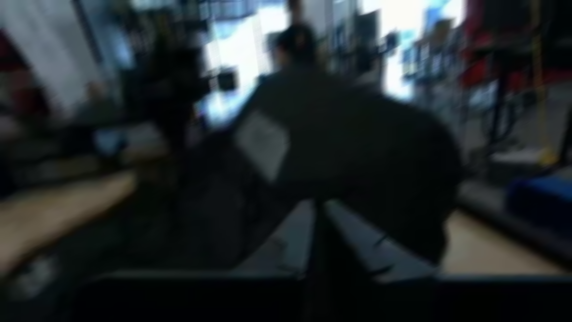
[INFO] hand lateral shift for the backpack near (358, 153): right: 4.1 cm
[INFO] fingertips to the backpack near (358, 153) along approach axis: 10.7 cm
